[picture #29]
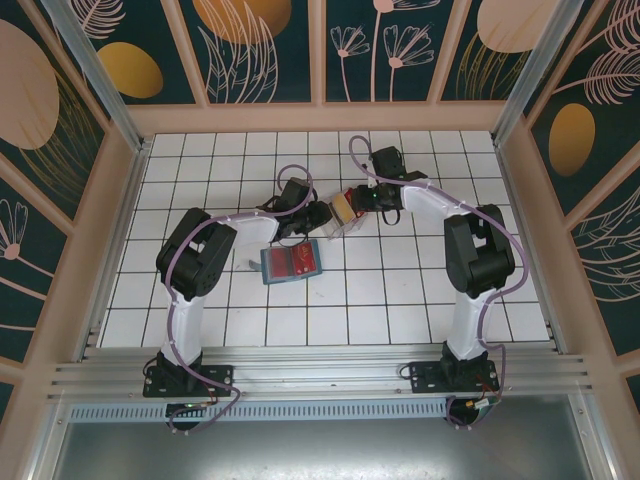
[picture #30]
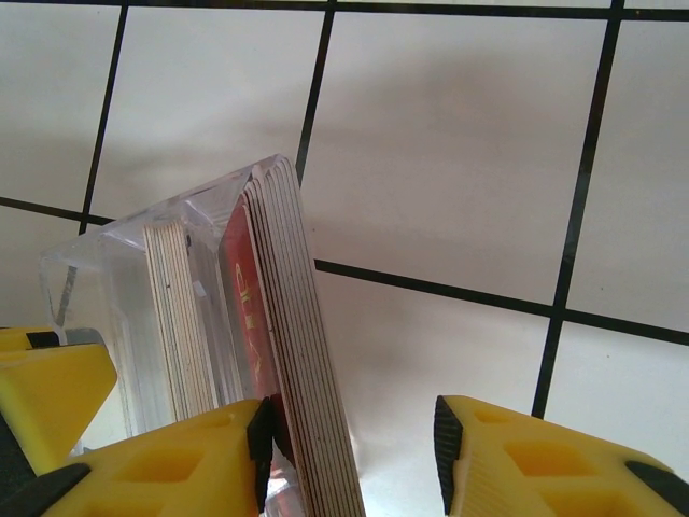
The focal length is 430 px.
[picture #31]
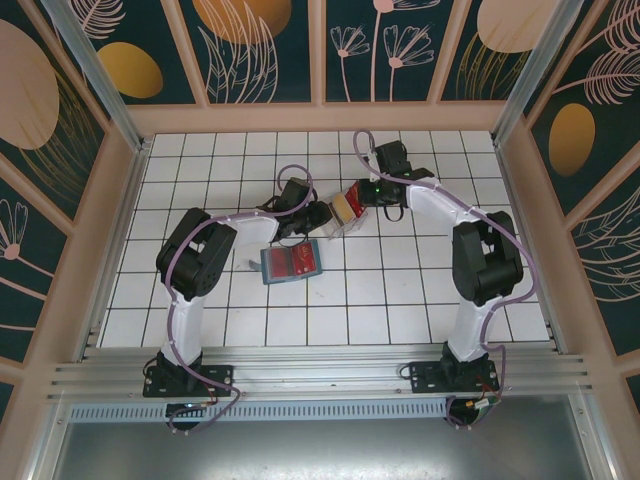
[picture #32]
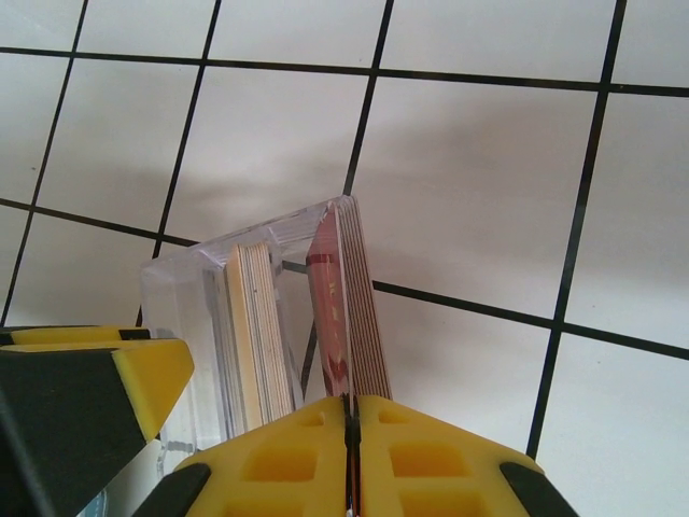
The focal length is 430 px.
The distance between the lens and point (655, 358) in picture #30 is 13 centimetres.
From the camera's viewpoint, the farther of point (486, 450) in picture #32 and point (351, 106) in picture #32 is point (351, 106) in picture #32.
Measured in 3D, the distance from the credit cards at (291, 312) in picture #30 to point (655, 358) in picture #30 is 12 centimetres.
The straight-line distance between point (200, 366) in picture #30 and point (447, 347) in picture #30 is 8 centimetres.
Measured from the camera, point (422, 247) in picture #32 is 19 centimetres away.
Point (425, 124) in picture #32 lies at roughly 19 centimetres from the camera.
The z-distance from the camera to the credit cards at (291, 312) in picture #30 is 9 centimetres.
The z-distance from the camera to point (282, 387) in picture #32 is 13 centimetres.
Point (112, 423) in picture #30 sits 18 centimetres from the camera.
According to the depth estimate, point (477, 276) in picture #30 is 15 centimetres from the camera.
